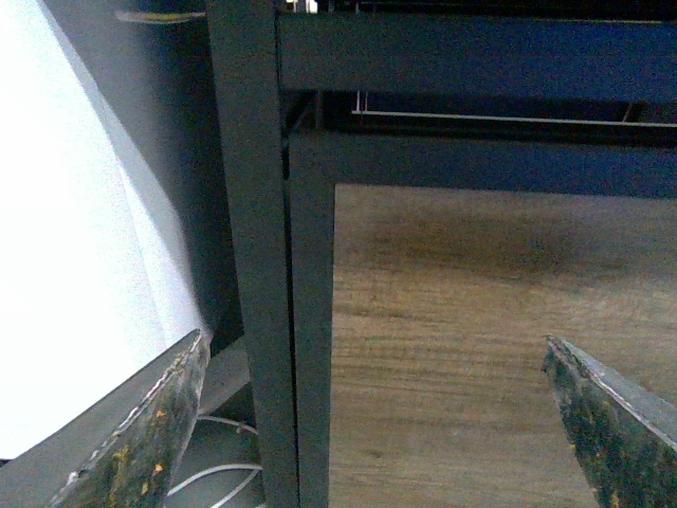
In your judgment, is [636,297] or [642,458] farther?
[636,297]

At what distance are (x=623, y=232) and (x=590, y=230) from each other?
19 mm

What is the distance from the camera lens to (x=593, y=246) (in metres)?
0.25

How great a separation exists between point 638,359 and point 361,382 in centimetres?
19.7

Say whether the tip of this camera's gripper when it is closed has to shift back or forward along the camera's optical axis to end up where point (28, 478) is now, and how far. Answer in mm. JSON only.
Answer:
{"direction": "back", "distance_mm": 44}

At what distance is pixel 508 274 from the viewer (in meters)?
0.27

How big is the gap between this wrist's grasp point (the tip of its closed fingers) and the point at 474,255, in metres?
0.18

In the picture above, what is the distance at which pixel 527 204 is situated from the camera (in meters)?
0.24

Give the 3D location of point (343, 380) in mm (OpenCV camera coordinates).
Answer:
(4, 95, 329)

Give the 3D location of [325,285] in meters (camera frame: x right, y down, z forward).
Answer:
(-0.008, 0.017, 0.263)

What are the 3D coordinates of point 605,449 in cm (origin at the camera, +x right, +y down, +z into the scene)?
(5.1, 3.7, 8.0)

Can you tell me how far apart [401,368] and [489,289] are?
93 millimetres

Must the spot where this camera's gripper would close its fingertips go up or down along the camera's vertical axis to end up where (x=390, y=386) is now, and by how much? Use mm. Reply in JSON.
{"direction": "down", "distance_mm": 79}

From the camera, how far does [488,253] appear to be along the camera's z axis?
0.26 metres

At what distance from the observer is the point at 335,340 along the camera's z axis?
1.002ft

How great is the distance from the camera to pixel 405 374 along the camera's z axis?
32.1cm

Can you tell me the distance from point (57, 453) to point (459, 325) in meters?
0.26

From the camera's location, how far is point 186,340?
3.61 inches

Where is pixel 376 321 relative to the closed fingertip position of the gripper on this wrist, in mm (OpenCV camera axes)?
(18, 22, 193)

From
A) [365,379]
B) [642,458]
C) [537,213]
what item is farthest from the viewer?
[365,379]

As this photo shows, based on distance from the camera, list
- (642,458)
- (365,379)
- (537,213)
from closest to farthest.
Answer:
(642,458) → (537,213) → (365,379)

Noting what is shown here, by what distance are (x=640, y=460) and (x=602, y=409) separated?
10 millimetres

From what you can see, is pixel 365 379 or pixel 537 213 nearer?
pixel 537 213

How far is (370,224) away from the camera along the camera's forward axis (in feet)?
0.82

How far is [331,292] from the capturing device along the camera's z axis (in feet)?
0.88

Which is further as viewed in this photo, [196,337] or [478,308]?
[478,308]
